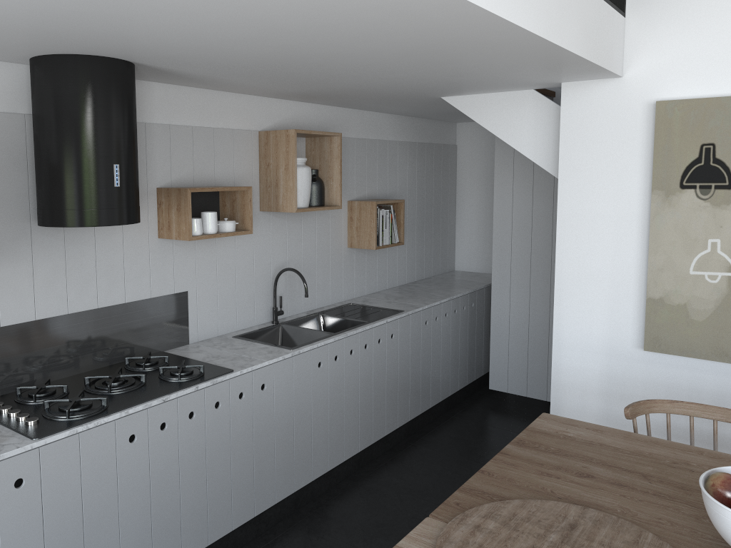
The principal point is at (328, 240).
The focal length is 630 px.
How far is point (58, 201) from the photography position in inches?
99.0

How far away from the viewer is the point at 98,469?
2.42 m

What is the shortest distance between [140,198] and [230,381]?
1.02 m

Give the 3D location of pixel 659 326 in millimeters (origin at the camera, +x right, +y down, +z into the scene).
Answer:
(1617, 421, 3080)

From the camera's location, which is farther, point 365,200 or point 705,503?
point 365,200

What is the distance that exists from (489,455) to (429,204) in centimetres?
228

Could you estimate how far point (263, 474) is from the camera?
3.18 m

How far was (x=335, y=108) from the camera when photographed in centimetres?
443

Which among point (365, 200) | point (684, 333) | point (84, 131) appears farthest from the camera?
point (365, 200)

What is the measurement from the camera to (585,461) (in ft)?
6.70

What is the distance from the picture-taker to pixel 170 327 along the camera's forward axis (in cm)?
337

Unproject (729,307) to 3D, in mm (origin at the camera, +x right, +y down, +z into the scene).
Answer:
(1838, 311, 2897)

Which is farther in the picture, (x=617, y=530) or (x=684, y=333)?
(x=684, y=333)

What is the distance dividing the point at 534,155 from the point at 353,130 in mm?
1452

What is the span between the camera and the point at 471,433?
4.43 metres

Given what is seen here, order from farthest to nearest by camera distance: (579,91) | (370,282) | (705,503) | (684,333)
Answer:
1. (370,282)
2. (579,91)
3. (684,333)
4. (705,503)

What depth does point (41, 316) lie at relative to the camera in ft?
9.17

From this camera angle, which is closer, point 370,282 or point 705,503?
point 705,503

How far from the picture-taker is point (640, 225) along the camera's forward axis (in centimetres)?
315

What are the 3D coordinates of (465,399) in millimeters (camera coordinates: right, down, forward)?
(1110, 1287, 5103)

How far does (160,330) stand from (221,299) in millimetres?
450

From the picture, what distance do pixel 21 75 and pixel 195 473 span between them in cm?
189

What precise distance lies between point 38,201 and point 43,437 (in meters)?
0.94
